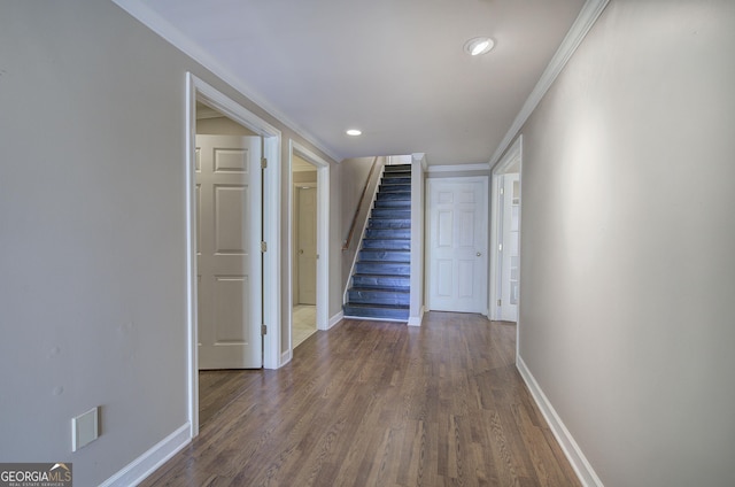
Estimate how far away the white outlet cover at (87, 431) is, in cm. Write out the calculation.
Opposite edges: (98, 406), (72, 452)
Real size ≈ 21.5 cm
Size in pixels = √((98 − 72)² + (452 − 406)²) = 53 px
Focal length ≈ 310 px
Distance = focal length × real size ÷ size in pixels = 310 × 21.5 ÷ 53 = 125.8 cm
